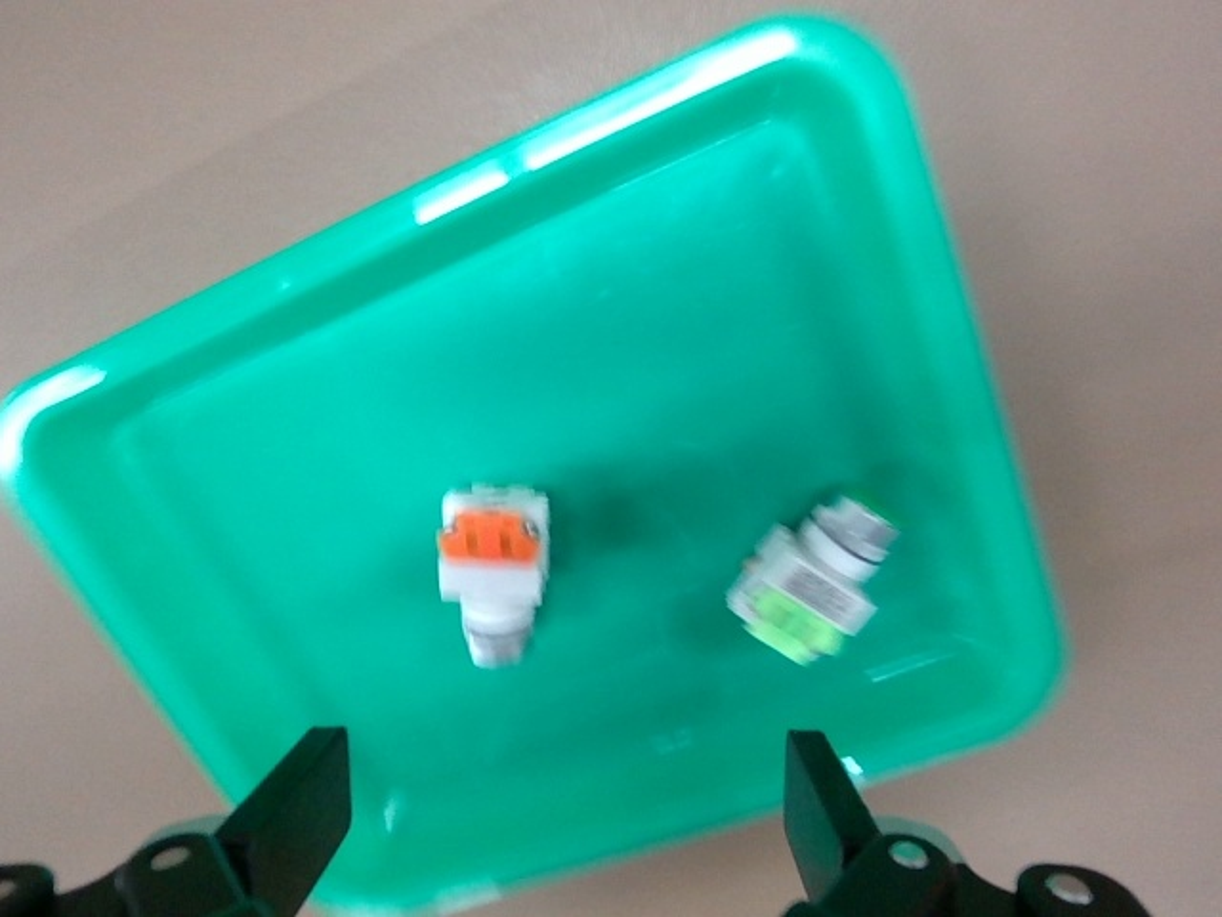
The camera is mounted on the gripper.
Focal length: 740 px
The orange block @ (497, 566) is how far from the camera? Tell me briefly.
260 mm from the camera.
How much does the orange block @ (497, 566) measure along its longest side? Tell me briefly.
Estimated 67 mm.
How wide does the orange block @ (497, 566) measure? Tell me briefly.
Looks like 38 mm.
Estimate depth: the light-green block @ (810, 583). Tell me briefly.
261 mm from the camera.
